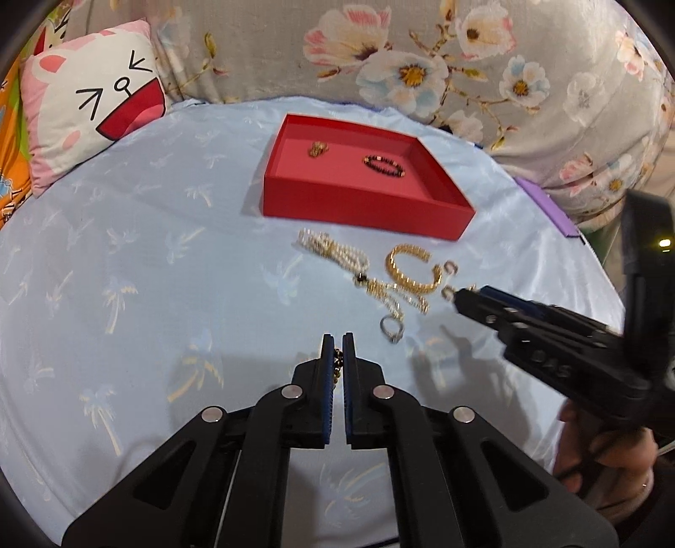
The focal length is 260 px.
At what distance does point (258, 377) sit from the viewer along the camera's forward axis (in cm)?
15.6

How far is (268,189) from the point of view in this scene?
0.776 ft

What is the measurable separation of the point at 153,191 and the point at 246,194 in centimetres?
12.8

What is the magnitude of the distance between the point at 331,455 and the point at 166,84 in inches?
30.80

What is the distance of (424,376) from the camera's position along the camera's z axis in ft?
0.593

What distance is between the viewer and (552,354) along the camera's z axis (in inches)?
3.12

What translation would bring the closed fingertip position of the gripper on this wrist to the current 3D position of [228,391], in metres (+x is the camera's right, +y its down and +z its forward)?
(-0.071, 0.041, 0.014)

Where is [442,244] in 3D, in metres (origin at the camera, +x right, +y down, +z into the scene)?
(0.127, -0.035, 0.297)

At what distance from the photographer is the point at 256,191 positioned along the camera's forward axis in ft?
0.947

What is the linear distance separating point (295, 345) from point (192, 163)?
0.307 metres

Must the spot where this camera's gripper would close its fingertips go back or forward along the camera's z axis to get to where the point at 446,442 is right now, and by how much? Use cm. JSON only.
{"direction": "back", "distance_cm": 6.9}

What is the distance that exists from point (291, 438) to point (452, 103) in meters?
0.745

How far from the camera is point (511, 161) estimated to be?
60.2cm

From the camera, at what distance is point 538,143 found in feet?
1.711

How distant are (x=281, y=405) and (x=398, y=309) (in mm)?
164

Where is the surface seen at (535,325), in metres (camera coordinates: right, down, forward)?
(0.103, 0.027, 0.105)

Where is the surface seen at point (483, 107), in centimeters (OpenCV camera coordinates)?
(39.2, -44.7, 51.1)

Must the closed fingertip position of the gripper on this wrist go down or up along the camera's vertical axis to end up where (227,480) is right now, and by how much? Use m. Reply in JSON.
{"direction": "down", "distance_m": 0.024}

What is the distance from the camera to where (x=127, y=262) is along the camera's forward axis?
183 millimetres

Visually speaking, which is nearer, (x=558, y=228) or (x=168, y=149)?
(x=168, y=149)

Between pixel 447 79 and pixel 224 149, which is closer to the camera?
pixel 224 149

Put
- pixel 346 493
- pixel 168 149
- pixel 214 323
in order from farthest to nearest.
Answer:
pixel 168 149 → pixel 214 323 → pixel 346 493

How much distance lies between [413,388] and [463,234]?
0.784ft

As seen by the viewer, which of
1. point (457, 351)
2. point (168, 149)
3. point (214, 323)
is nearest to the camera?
point (214, 323)

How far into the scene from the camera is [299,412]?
0.236ft

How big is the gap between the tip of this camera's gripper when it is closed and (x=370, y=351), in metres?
0.066
